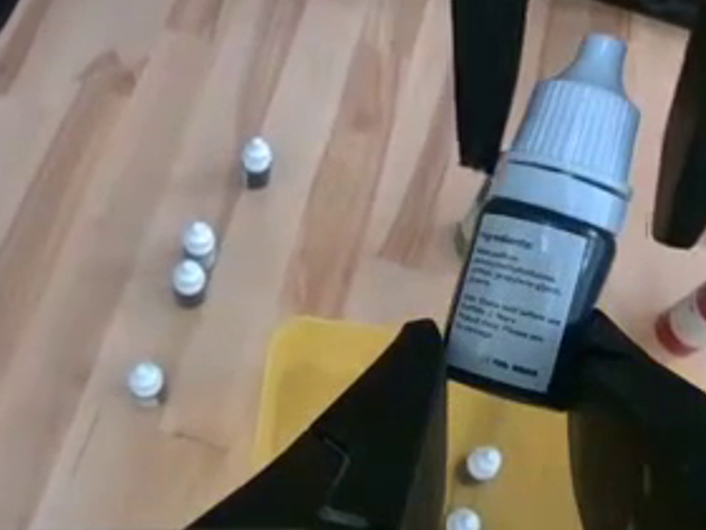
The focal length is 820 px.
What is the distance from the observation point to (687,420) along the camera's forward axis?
0.249 feet

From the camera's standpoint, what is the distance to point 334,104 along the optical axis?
590mm

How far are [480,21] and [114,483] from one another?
429mm

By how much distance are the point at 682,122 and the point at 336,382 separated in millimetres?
420

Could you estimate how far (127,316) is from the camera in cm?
51.2

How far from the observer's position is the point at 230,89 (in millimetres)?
583

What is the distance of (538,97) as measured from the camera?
102 millimetres

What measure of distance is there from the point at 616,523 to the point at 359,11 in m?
0.582

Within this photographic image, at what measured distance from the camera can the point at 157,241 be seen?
533 mm

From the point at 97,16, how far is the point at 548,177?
0.557 meters

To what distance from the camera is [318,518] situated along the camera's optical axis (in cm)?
6.1

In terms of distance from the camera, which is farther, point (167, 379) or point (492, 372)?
point (167, 379)

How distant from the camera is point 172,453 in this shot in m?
0.485

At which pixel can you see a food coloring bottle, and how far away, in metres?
[545,258], 0.097 metres

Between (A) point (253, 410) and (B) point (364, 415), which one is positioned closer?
(B) point (364, 415)

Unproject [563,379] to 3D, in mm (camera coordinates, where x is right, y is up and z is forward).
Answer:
(26, -14, 98)

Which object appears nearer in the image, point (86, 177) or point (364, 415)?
point (364, 415)

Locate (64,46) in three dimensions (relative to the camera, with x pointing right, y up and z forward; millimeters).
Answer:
(-196, 150, 578)
